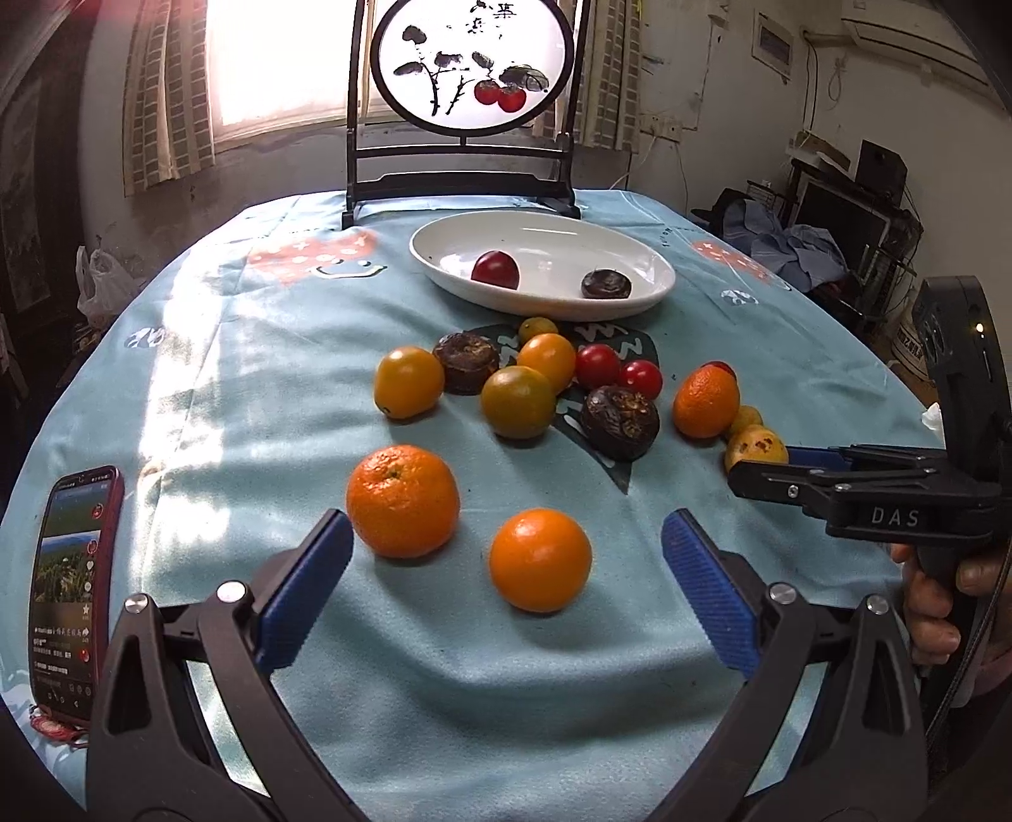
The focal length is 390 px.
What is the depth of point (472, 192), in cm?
55.6
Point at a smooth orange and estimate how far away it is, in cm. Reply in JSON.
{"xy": [539, 560], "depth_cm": 12.4}
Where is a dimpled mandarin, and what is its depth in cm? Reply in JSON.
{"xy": [402, 500], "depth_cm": 13.3}
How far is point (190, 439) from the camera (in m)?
0.18
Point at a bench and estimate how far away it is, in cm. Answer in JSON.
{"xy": [209, 405], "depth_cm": 19.8}
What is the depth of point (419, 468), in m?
0.14
